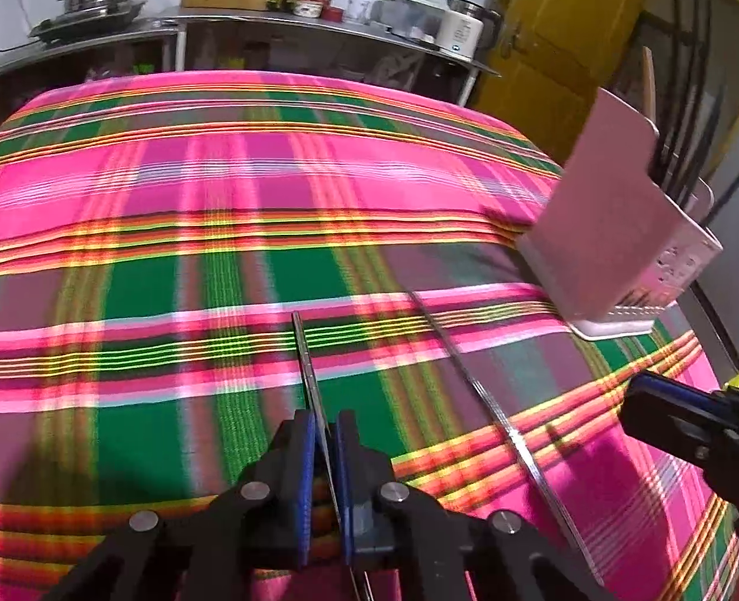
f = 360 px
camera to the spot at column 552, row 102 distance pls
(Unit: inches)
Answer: 56.1 in
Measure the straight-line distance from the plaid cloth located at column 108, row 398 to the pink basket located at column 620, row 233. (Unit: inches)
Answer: 10.6 in
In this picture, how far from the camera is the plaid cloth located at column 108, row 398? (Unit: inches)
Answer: 4.1 in
